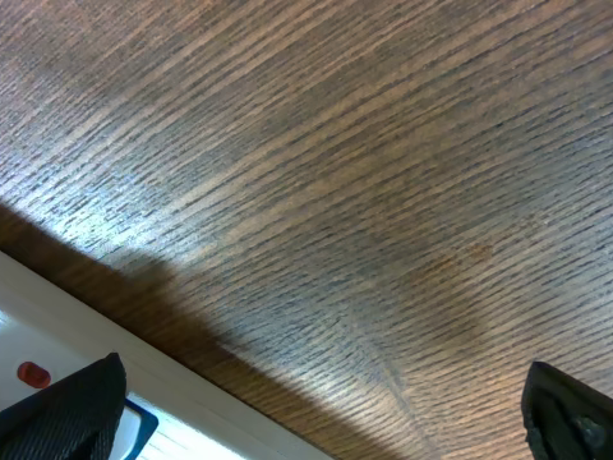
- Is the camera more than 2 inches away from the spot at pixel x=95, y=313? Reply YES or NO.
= YES
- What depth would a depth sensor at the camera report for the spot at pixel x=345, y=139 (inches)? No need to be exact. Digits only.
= 4
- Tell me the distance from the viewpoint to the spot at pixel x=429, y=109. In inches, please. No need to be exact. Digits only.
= 4
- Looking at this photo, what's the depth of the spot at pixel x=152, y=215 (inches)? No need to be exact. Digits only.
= 4
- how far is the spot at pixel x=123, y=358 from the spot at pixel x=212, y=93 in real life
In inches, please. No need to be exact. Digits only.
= 3
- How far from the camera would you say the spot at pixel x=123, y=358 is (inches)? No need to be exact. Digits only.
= 4
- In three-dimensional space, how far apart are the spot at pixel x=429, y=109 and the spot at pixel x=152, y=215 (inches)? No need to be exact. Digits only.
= 3
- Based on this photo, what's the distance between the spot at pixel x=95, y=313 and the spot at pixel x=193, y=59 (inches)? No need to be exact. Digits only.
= 3
